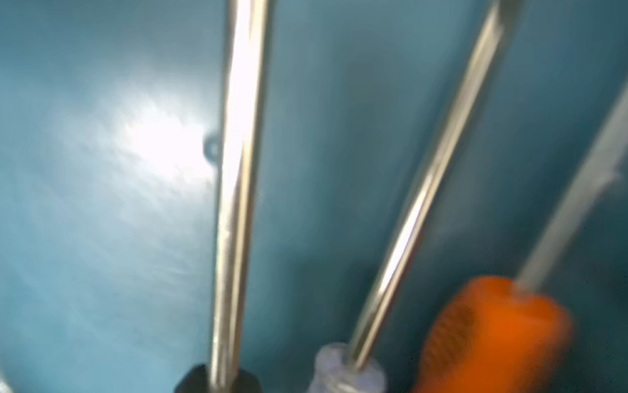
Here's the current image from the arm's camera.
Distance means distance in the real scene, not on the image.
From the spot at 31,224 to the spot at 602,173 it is 0.122 meters.
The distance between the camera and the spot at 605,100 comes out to 0.089 meters.
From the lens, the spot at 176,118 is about 0.089 meters away.
